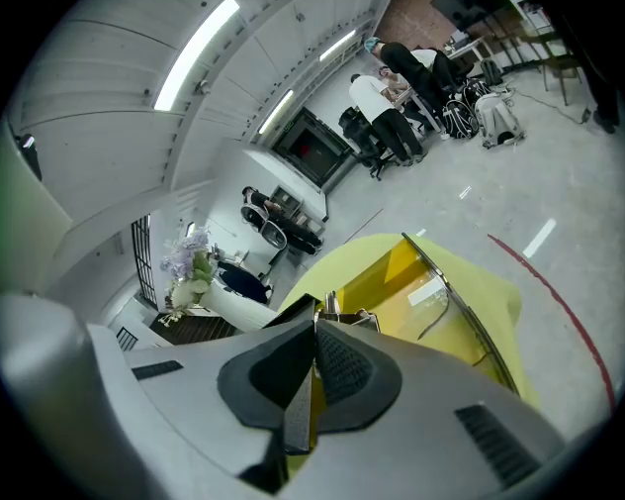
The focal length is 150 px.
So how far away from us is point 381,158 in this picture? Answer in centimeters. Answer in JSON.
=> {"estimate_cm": 225.2}
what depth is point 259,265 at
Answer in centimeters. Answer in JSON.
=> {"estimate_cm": 394.2}
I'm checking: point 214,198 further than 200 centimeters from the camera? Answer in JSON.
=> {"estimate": true}
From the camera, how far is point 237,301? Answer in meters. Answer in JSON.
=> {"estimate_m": 0.377}
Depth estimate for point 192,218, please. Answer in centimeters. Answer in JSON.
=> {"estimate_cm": 347.6}
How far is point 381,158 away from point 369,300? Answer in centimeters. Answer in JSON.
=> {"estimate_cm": 287.5}
